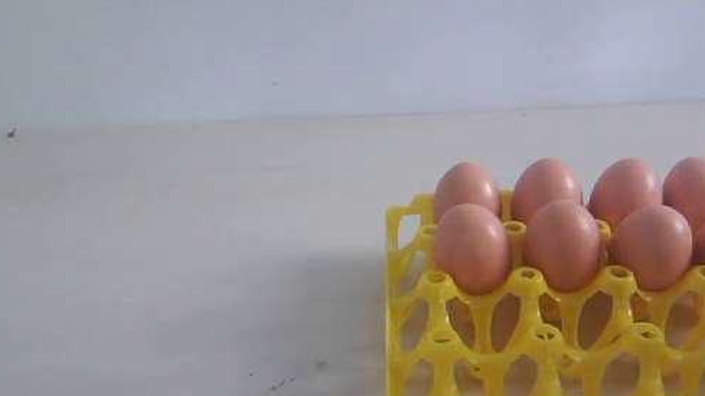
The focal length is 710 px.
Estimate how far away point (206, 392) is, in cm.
36.5
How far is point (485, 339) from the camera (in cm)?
36.4
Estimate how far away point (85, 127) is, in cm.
63.6
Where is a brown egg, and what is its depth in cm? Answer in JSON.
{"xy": [472, 239], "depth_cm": 35.8}
